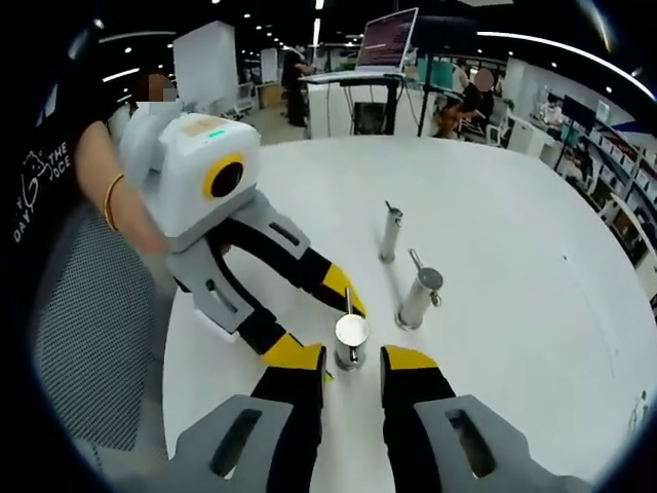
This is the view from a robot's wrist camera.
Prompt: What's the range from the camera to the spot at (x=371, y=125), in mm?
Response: 2173 millimetres

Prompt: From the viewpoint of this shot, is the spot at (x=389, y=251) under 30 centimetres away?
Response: yes

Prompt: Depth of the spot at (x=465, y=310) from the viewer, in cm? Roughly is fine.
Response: 19 centimetres

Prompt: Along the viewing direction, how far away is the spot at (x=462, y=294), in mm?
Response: 201 millimetres

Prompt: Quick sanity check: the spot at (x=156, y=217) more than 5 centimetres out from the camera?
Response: yes

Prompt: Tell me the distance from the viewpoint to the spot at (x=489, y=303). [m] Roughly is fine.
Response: 0.19 metres

